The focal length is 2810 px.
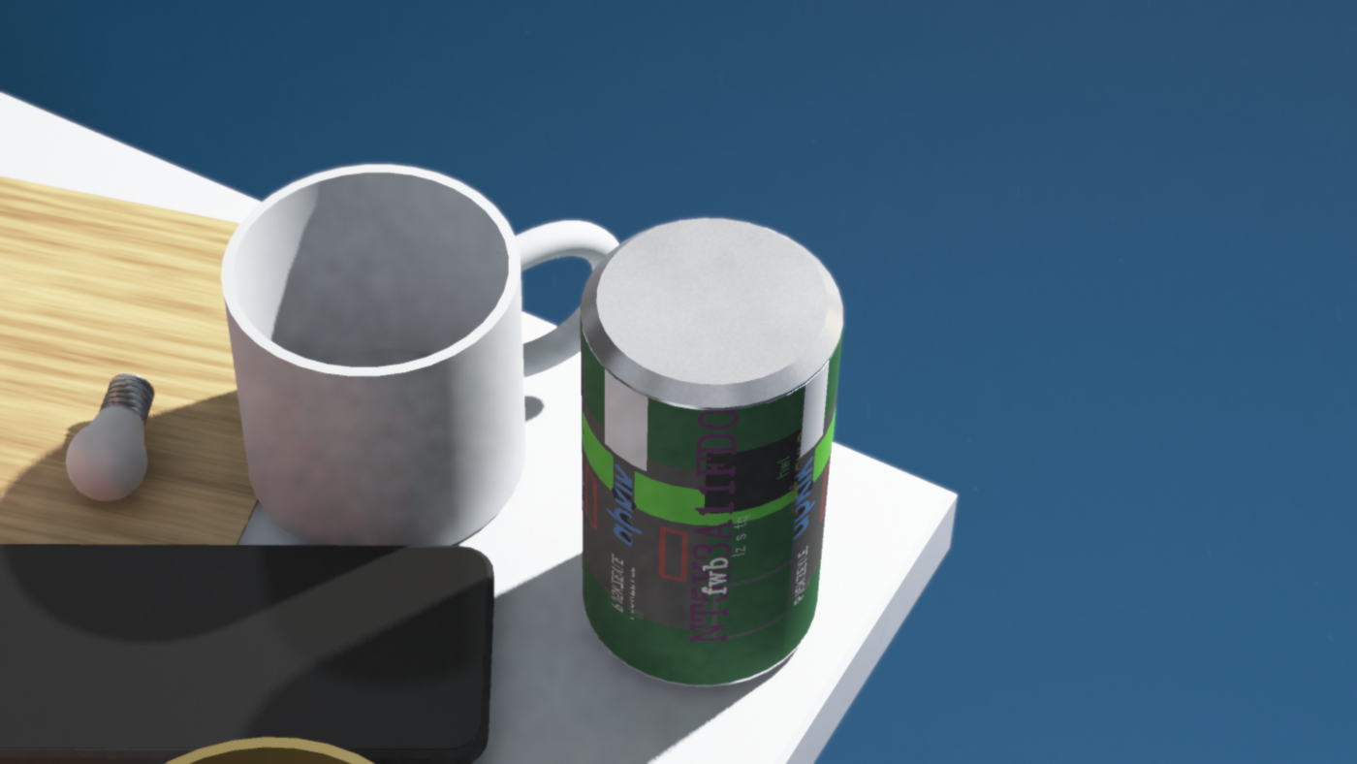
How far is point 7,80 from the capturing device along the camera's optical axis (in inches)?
87.55

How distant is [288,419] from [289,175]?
141.7 centimetres

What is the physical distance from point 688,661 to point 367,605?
9.1 cm

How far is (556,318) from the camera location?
6.758 ft

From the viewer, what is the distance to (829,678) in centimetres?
77.5

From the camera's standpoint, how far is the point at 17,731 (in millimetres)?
745

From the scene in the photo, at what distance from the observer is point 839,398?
2.012 meters

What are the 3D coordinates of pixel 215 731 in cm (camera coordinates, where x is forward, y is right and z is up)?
(74.7, -12.3, -9.3)

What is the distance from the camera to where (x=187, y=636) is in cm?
76.8

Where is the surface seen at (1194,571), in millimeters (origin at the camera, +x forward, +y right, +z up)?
(1911, 351, -129)

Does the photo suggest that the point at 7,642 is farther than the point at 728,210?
No

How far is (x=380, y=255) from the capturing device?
81.8 centimetres

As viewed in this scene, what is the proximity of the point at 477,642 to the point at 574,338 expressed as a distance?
0.339 ft

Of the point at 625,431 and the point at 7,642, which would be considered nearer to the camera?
the point at 625,431

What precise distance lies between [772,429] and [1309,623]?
1263mm

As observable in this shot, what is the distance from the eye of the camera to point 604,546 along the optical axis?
0.743 metres

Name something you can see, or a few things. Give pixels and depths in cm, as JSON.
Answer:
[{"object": "can", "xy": [706, 447], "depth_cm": 69.4}, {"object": "bulb", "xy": [113, 442], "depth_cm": 79.6}]

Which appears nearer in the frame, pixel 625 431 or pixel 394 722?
pixel 625 431
